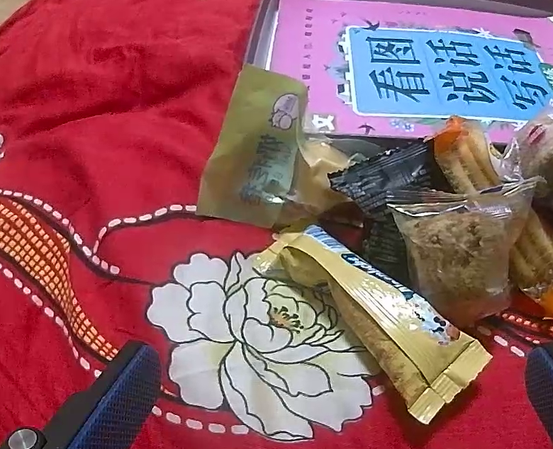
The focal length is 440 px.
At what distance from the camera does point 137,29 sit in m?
0.337

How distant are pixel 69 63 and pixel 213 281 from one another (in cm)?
24.3

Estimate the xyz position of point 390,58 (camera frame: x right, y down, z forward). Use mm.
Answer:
(83, -125, 302)

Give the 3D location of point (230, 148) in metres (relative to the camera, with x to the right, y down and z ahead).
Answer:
(-0.022, -0.036, 0.208)

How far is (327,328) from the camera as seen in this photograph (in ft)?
0.608

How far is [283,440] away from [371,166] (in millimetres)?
122

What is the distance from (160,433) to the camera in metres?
0.157

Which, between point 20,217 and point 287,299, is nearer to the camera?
point 287,299

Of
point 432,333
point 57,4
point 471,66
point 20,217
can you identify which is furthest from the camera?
point 57,4

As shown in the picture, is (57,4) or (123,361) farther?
(57,4)

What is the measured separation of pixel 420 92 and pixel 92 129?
0.223 meters

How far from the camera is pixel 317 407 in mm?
162

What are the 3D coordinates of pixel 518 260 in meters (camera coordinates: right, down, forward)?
(0.108, 0.017, 0.174)

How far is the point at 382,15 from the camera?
341mm

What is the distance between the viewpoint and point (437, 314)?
0.159 metres

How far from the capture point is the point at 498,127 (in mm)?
254

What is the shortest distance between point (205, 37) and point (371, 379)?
277 mm

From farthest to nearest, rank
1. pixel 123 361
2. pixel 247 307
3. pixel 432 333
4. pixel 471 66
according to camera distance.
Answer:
pixel 471 66 → pixel 247 307 → pixel 432 333 → pixel 123 361

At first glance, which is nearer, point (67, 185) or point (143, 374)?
point (143, 374)

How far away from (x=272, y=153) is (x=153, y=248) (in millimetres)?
74

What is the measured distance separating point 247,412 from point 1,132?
276 millimetres

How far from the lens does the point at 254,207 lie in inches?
8.52

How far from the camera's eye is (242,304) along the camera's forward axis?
19.1 centimetres
